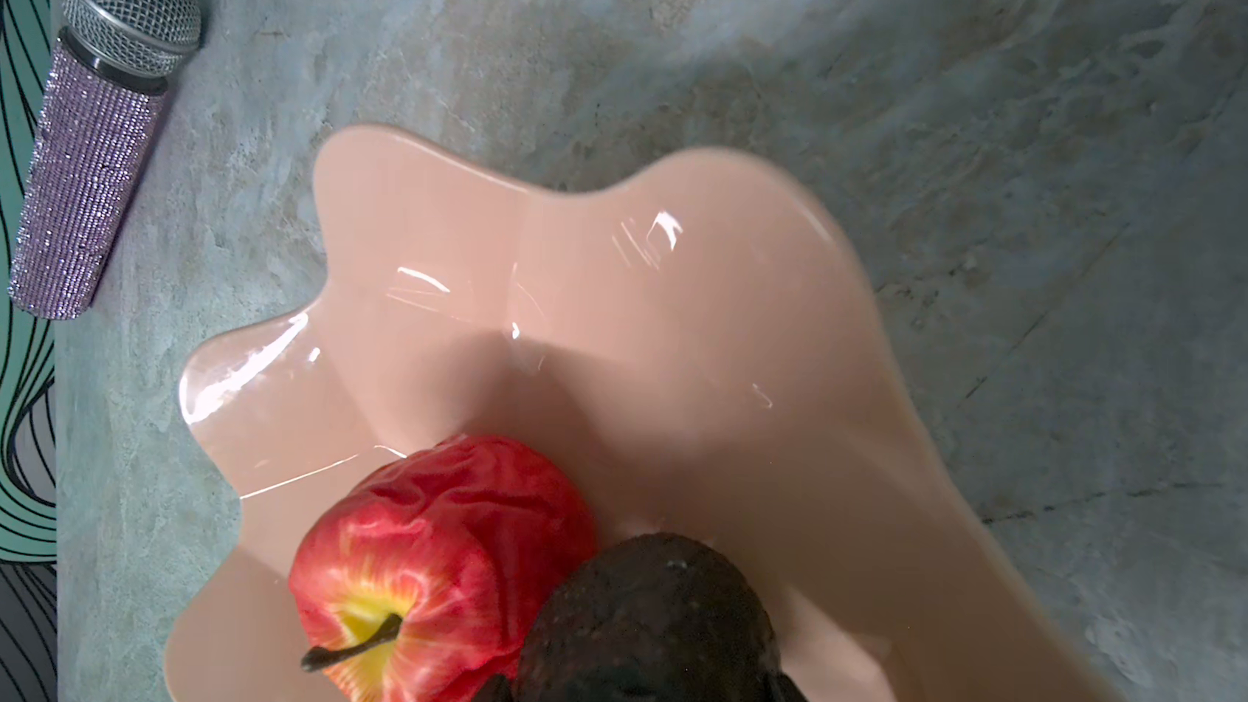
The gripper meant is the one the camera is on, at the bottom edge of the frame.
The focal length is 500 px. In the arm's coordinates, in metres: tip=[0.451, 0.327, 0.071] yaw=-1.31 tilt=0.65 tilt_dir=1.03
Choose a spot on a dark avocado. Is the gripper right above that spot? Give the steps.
Dark avocado: at (649, 661)
Spot straight below the gripper: (627, 701)
Error right in the picture ~ 0.011 m
Error up in the picture ~ 0.015 m
Picture right, in the arm's axes = (cos(yaw), sin(yaw)) = (cos(-1.31), sin(-1.31)) = (0.258, -0.966)
Picture up, in the arm's axes = (-sin(yaw), cos(yaw)) = (0.966, 0.258)
Move = error right * picture right + error up * picture up = 0.011 * (0.258, -0.966) + 0.015 * (0.966, 0.258) = (0.017, -0.007) m
New position = tip + move = (0.451, 0.327) + (0.017, -0.007) = (0.468, 0.320) m
Distance to move = sqrt(0.017**2 + (-0.007)**2) = 0.018 m
Lined up (within 0.02 m)? 0.018 < 0.02, so yes
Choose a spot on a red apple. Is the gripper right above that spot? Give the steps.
Red apple: at (432, 563)
Spot straight below the gripper: (627, 701)
Error right in the picture ~ -0.042 m
Error up in the picture ~ 0.022 m
Picture right, in the arm's axes = (cos(yaw), sin(yaw)) = (cos(-1.31), sin(-1.31)) = (0.258, -0.966)
Picture up, in the arm's axes = (-sin(yaw), cos(yaw)) = (0.966, 0.258)
Move = error right * picture right + error up * picture up = -0.042 * (0.258, -0.966) + 0.022 * (0.966, 0.258) = (0.010, 0.046) m
New position = tip + move = (0.451, 0.327) + (0.010, 0.046) = (0.461, 0.373) m
Distance to move = sqrt(0.010**2 + 0.046**2) = 0.047 m
Lined up (within 0.02 m)? 0.047 >= 0.02, so no
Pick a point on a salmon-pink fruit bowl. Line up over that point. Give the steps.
Salmon-pink fruit bowl: at (644, 326)
Spot straight below the gripper: (627, 701)
Error right in the picture ~ -0.005 m (as if seen from straight overhead; perspective puts the point's pixel right of the landing spot)
Error up in the picture ~ 0.070 m
Picture right, in the arm's axes = (cos(yaw), sin(yaw)) = (cos(-1.31), sin(-1.31)) = (0.258, -0.966)
Picture up, in the arm's axes = (-sin(yaw), cos(yaw)) = (0.966, 0.258)
Move = error right * picture right + error up * picture up = -0.005 * (0.258, -0.966) + 0.070 * (0.966, 0.258) = (0.066, 0.023) m
New position = tip + move = (0.451, 0.327) + (0.066, 0.023) = (0.517, 0.350) m
Distance to move = sqrt(0.066**2 + 0.023**2) = 0.070 m
Already lined up (within 0.02 m)? 0.070 >= 0.02, so no
